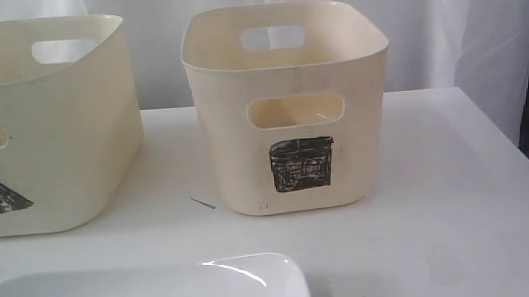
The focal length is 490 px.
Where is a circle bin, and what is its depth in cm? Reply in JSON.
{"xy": [290, 115], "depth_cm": 61.2}
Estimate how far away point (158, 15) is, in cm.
70.1
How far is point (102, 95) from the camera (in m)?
0.463
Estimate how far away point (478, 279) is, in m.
0.373
